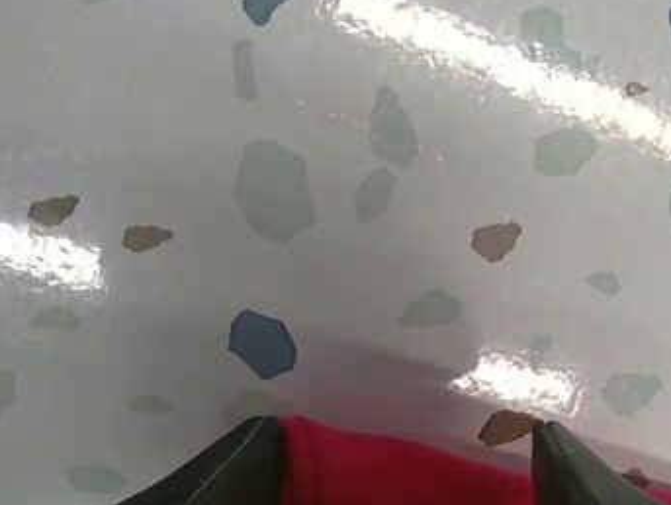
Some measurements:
1. How far is the spot at pixel [36, 459] from me, looking through this camera in mm?
approximately 159 millimetres
2. Need depth of the spot at pixel [335, 472] from the camera. Use mm.
approximately 161 millimetres
3. Which is nearer to the camera, would you say: the spot at pixel [411, 149] or the spot at pixel [648, 460]?
the spot at pixel [411, 149]
4. Estimate the distance between the camera and the spot at pixel [116, 136]. Use mm.
approximately 147 millimetres
5. Checking: how far is the spot at pixel [169, 34] from my camera right now in mm?
approximately 144 millimetres
